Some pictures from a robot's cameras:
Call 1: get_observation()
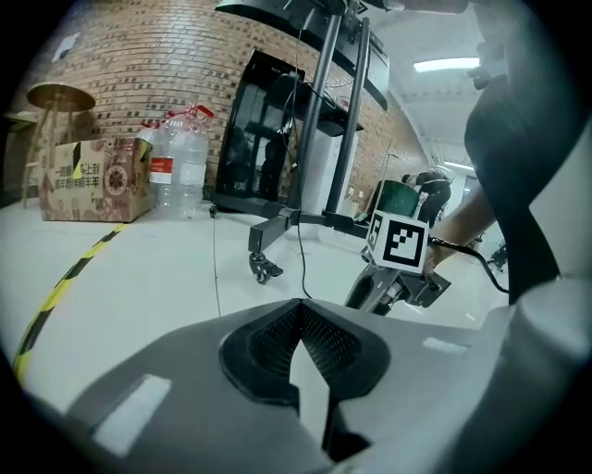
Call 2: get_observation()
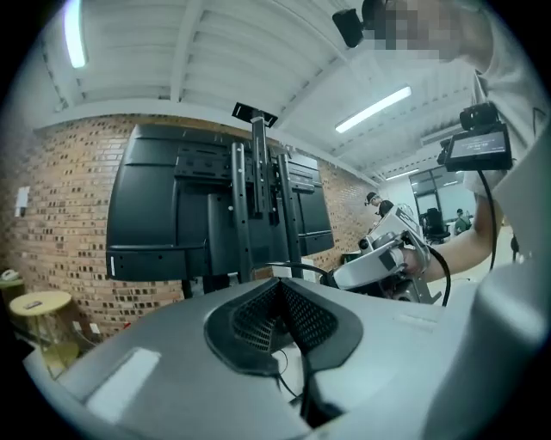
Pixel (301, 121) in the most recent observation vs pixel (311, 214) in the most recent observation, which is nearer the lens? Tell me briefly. Pixel (311, 214) in the most recent observation is closer.
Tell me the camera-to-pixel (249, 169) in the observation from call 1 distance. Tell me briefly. It's roughly 75.5cm from the lens.
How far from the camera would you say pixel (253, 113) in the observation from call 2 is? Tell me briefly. The camera is 58.7cm from pixel (253, 113) in the observation from call 2.
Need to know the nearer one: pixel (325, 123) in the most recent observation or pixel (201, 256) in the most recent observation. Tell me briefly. It looks like pixel (201, 256) in the most recent observation is nearer.
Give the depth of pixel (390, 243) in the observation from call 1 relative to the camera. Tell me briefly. 15.2cm from the camera.
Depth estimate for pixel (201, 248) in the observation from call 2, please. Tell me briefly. I'd say 42.7cm.
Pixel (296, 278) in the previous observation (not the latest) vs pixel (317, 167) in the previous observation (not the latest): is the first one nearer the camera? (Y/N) Y
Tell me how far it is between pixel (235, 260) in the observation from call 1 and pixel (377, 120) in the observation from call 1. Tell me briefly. Straight line: 262.4cm.
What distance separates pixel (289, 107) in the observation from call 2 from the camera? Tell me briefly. Pixel (289, 107) in the observation from call 2 sits about 156.5cm away.
